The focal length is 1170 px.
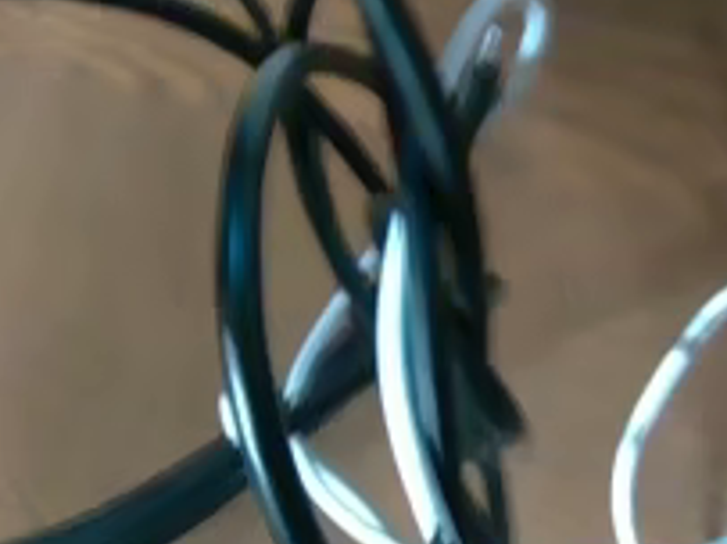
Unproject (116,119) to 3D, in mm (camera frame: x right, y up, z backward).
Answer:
(-105, 67, -534)

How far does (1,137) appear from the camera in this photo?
611 millimetres

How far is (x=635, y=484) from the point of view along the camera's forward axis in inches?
11.17

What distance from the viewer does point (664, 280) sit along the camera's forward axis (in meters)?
0.30

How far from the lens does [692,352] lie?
0.28 metres

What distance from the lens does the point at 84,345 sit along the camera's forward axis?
0.49 meters

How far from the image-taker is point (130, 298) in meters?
0.48

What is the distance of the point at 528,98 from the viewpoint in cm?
35.4

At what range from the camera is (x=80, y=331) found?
498 mm

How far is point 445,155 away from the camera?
0.450 ft

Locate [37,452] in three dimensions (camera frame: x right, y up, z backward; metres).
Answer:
(-0.127, -0.072, -0.492)
